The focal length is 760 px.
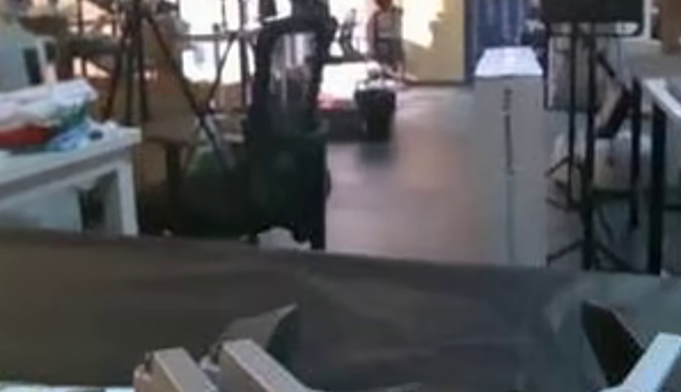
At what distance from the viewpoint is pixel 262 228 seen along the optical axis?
6.890ft

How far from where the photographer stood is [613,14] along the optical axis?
2.02 meters

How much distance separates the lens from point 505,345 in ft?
1.65

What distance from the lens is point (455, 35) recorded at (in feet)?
21.99

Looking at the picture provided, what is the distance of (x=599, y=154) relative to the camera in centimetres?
361.6

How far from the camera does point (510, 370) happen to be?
1.538ft

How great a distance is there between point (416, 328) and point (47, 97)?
95.6 cm

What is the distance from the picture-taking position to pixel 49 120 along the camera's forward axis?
4.003 feet

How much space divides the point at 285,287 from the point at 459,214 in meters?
2.94

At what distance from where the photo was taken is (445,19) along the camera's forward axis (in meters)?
6.67

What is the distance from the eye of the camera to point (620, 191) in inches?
138.14

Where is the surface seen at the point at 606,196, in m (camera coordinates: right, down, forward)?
(1.277, 0.000, 3.520)

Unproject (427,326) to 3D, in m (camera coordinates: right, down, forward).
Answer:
(0.063, 0.091, 0.536)

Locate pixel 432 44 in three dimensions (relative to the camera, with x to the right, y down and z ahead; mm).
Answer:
(848, -1384, 6780)
